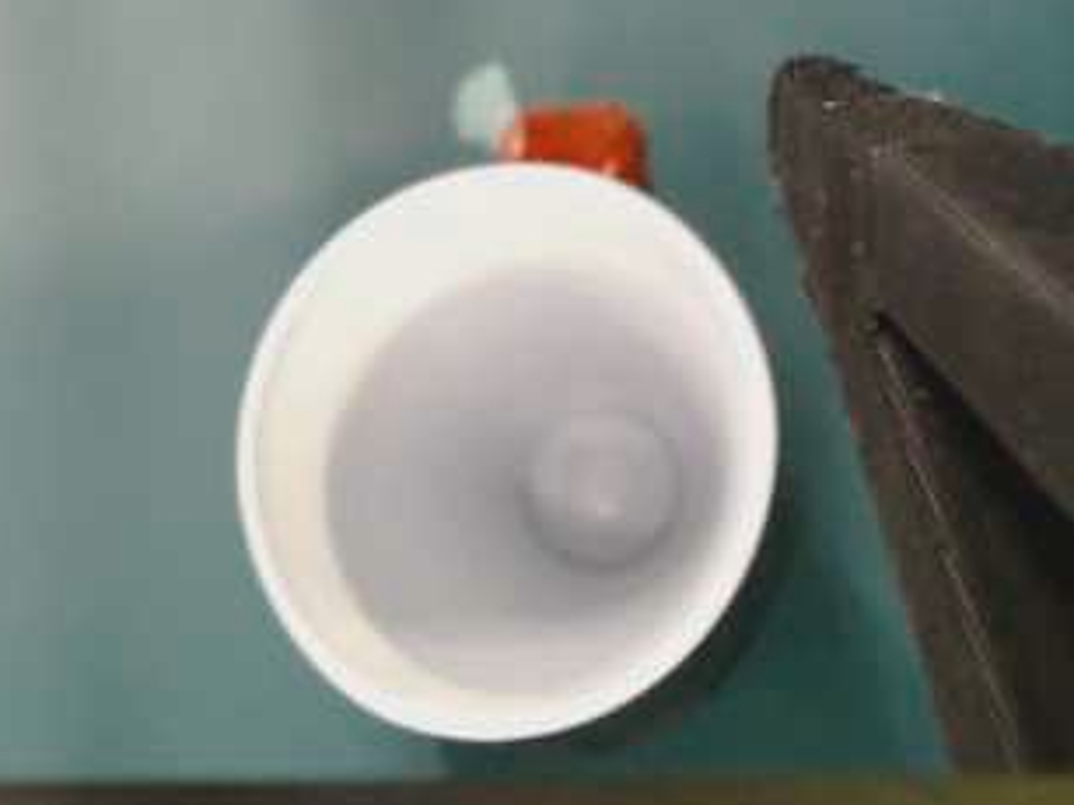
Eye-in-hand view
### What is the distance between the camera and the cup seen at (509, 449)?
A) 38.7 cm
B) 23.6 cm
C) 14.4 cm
A)

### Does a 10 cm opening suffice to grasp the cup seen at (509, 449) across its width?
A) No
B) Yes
B)

